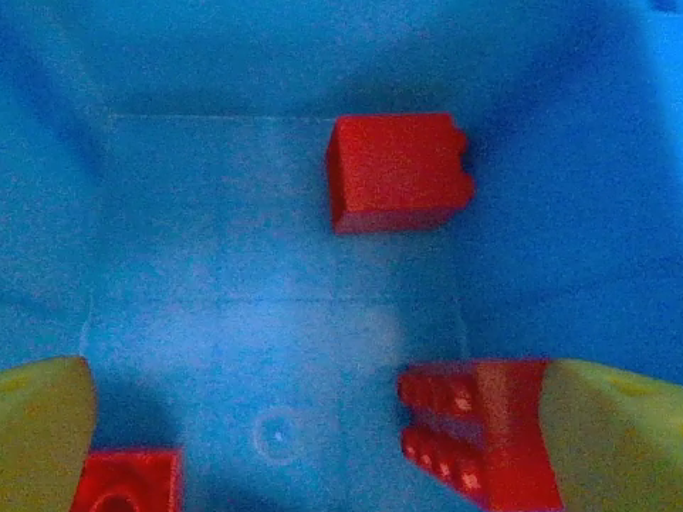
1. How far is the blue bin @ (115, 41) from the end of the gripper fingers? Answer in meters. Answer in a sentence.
The distance separating the blue bin from the fingertips is 0.115 m.
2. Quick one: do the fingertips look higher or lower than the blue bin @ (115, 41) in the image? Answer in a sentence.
In the image, the fingertips appear lower than the blue bin @ (115, 41).
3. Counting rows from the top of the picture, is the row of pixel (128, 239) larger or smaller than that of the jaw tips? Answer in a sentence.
The row number is smaller for pixel (128, 239).
